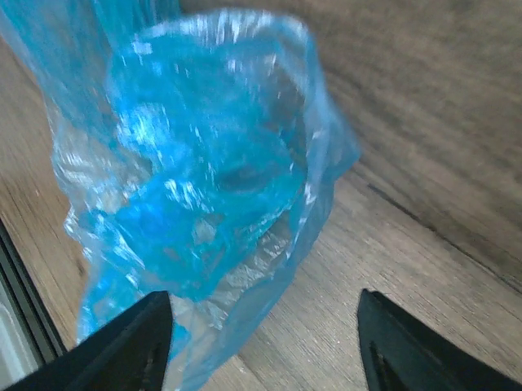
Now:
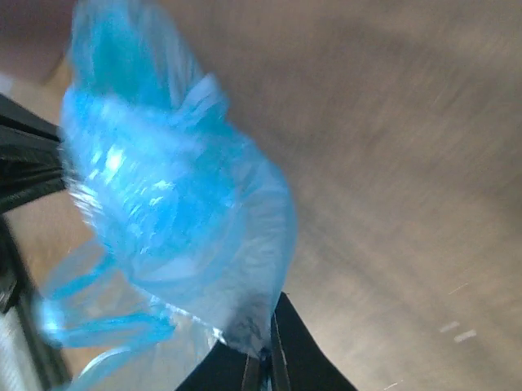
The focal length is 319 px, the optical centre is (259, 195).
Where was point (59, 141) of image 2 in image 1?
moved
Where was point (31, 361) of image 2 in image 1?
[15, 315]
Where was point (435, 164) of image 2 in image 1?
out of view
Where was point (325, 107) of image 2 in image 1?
out of view
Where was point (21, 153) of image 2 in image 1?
moved
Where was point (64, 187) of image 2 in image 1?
moved
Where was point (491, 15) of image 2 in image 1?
out of view
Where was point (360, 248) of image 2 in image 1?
[432, 187]
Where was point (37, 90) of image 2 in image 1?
out of view
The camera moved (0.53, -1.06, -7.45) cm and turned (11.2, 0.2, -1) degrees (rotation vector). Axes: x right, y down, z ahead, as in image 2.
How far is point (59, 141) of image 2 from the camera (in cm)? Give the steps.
Same point in image 1: it moved, so can't triangulate
Estimated depth ≈ 16.7 cm
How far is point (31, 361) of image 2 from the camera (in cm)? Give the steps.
Same point in image 1: (15, 315)
Lens distortion: small
Corrected for the turn = (15, 315) rotated by (-11.2, -0.2, 1) degrees = (-14, 388)
Shift in x = -14 − 31 = -45 px
Pixels from centre = -14 − 259 = -273 px
Depth = (focal length × move right − pixels from centre × move ahead) / shift = (319 × 0.53 − (-273) × (-7.45)) / (-45) = (169.07 − 2033.85) / (-45) = -1864.78 / (-45) = 41.4 cm
